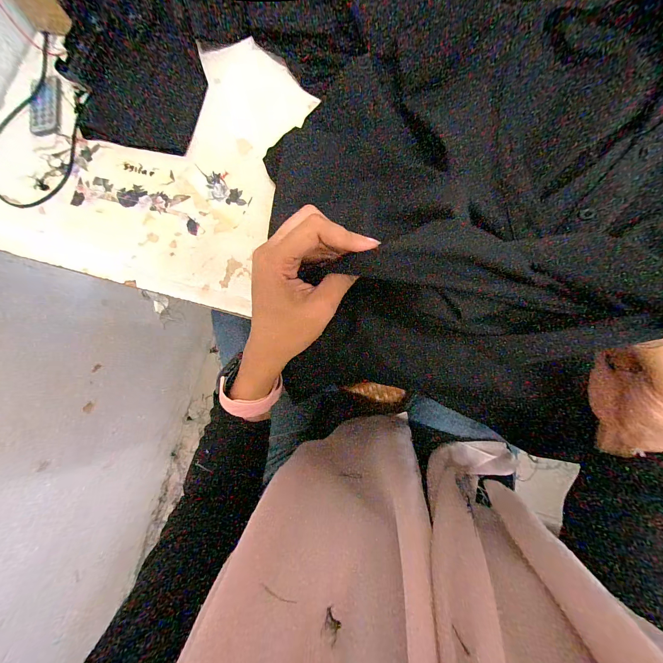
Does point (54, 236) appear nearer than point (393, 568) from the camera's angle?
No

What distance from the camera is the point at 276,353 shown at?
0.790 ft

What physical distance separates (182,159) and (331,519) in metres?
0.43

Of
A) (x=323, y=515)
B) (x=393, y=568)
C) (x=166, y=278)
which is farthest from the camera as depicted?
(x=166, y=278)

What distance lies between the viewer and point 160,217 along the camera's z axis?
0.36m

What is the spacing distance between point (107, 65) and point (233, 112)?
0.18 meters

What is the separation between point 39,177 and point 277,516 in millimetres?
485

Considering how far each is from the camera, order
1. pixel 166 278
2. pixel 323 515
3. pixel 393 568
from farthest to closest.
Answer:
pixel 166 278 → pixel 323 515 → pixel 393 568

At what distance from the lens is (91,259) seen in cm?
36.4

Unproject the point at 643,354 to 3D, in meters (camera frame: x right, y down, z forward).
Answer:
(0.196, 0.015, 0.188)

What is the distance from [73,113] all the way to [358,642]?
0.61 metres

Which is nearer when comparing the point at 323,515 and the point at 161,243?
the point at 323,515

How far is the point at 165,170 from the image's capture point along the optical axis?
0.38 meters

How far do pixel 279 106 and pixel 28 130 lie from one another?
12.79 inches

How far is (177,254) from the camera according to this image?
14.23 inches

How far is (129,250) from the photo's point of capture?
1.180 feet

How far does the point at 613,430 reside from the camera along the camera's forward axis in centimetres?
22.9

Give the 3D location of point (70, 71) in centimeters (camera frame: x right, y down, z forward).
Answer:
(-33.1, -33.0, 37.9)

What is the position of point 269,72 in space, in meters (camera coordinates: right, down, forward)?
(-0.078, -0.327, 0.378)

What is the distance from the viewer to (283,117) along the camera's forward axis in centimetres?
37.7

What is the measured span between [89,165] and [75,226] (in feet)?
0.27

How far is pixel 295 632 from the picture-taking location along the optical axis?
14.3 centimetres

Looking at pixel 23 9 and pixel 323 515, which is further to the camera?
pixel 23 9
